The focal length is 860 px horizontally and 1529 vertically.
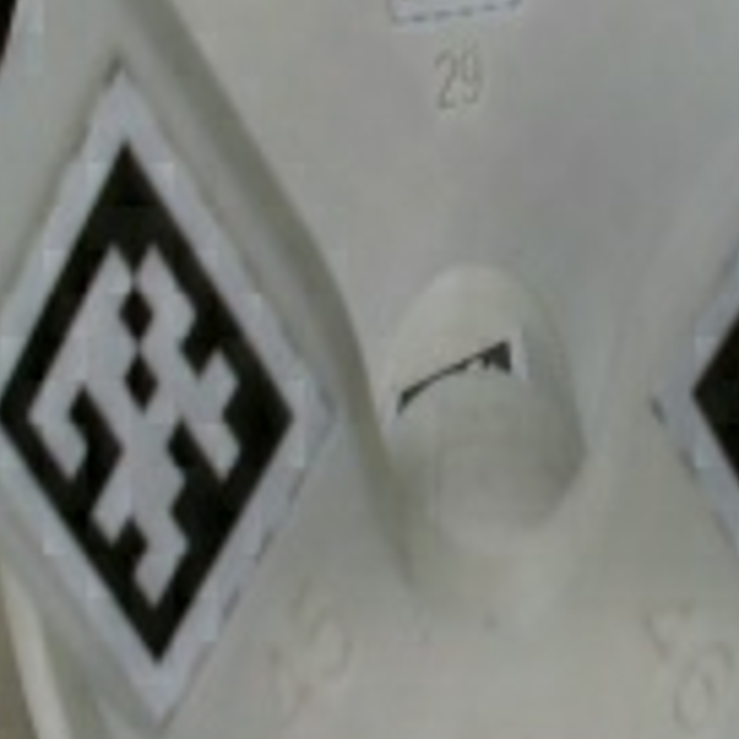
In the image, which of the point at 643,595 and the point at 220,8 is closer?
the point at 643,595

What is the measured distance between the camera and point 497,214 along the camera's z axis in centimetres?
18.2

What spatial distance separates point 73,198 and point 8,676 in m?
0.14

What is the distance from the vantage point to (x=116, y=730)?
0.20 m

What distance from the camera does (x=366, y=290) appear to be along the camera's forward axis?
18.8 cm

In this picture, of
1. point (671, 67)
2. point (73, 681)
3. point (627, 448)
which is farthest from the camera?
point (73, 681)

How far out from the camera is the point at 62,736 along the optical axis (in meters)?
0.20

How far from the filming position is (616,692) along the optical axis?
3.09 inches

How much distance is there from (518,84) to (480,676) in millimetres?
112

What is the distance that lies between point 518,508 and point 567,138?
9.0 cm

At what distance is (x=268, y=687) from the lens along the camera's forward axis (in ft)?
0.27

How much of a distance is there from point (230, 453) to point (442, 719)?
0.96 inches

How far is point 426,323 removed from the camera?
0.18 m

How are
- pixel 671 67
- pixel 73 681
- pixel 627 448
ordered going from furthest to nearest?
pixel 73 681, pixel 671 67, pixel 627 448

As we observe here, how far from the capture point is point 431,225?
184 mm

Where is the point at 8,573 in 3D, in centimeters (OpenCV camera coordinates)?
(-7.9, 2.5, 19.6)

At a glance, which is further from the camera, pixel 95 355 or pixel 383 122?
pixel 383 122

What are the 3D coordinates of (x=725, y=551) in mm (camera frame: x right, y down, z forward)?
(32, 9, 76)

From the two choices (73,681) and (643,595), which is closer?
(643,595)

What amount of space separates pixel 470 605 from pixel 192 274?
0.101 feet

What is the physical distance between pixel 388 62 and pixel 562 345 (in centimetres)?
5.0

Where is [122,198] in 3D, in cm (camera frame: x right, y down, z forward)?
(-2.2, -0.8, 7.9)

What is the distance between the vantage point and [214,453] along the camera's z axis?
0.264 ft
